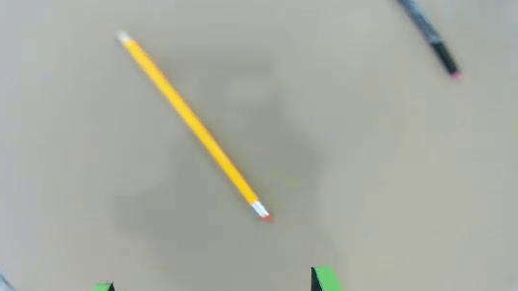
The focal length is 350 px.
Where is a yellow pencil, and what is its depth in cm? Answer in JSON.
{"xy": [131, 45], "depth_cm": 24.7}
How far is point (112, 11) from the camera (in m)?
0.248
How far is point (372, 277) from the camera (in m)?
0.277
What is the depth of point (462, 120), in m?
0.237
